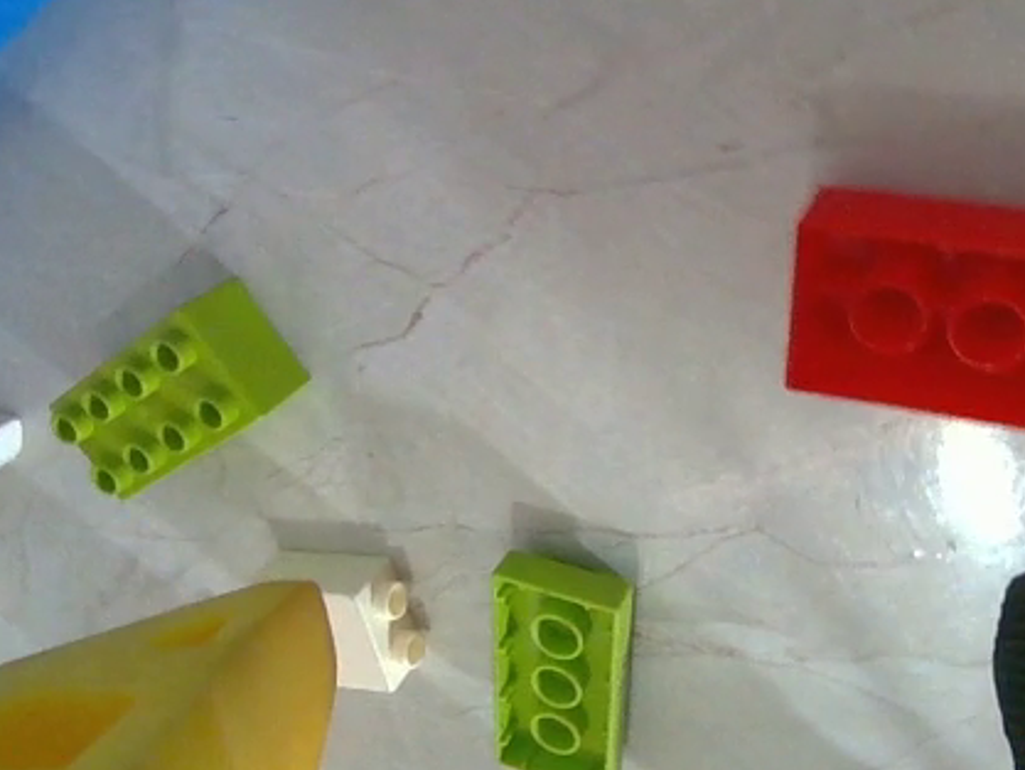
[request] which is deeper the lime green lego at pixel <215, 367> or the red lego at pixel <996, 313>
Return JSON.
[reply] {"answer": "lime green lego"}
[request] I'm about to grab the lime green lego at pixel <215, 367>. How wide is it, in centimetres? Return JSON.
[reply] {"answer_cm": 3.0}
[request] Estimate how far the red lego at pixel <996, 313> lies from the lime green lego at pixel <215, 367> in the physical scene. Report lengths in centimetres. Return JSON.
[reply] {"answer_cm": 16.9}
